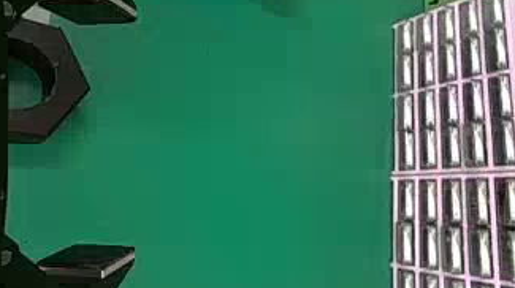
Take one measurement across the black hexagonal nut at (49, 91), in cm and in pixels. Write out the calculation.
True size ≈ 8.2 cm
Edges: (49, 26), (49, 135)
Apparent size = 135 - 26 = 109 px
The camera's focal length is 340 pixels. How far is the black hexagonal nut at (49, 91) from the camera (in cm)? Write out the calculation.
Depth = focal length · true size / apparent size = 340 · 8.2 / 109 = 25.6 cm
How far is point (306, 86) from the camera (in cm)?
52.6
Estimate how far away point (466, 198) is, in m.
0.558
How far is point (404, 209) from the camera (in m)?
0.631
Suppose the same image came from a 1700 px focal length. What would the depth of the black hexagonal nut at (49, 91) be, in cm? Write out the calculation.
Depth = focal length · true size / apparent size = 1700 · 8.2 / 109 = 127.9 cm
